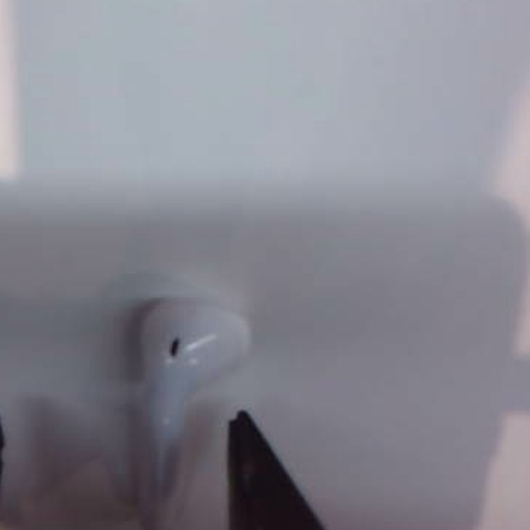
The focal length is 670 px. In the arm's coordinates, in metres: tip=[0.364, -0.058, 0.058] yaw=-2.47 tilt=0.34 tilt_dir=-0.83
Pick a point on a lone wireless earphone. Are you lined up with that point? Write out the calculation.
Lone wireless earphone: at (174, 386)
Where the gripper would land: (131, 378)
Offset right in the picture ≈ 0.008 m
Offset up in the picture ≈ 0.002 m
Picture right, in the arm's axes = (cos(yaw), sin(yaw)) = (cos(-2.47), sin(-2.47)) = (-0.783, -0.622)
Picture up, in the arm's axes = (-sin(yaw), cos(yaw)) = (0.622, -0.783)
Move = offset right × picture right + offset up × picture up = 0.008 × (-0.783, -0.622) + 0.002 × (0.622, -0.783) = (-0.005, -0.007) m
Goal = tip + move = (0.364, -0.058) + (-0.005, -0.007) = (0.359, -0.065) m
Distance to move = √((-0.005)² + (-0.007)²) = 0.009 m
Lined up (within 0.02 m)? 0.009 < 0.02, so yes
